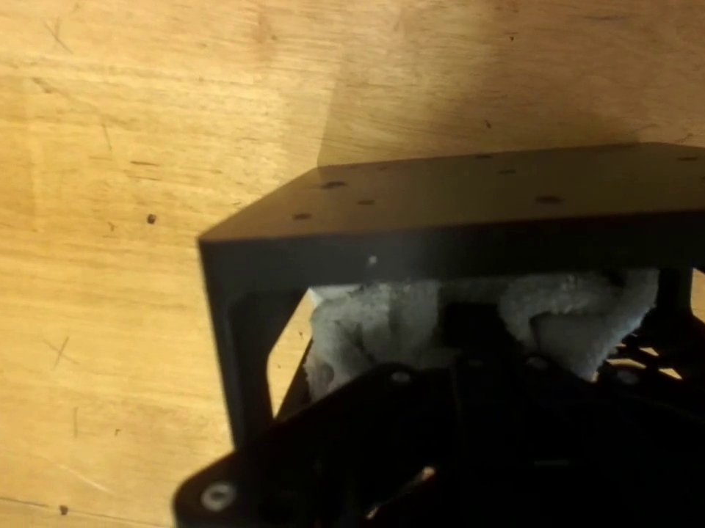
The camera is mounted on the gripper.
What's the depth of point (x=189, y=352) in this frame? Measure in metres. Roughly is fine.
About 0.26 metres.

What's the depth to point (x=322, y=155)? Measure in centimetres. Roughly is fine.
About 23 centimetres.

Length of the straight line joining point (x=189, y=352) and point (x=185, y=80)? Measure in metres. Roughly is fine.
About 0.12 metres.

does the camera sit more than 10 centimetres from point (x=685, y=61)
Yes.

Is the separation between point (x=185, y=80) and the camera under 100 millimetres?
No.

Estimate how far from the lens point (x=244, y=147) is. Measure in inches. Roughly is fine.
About 9 inches.

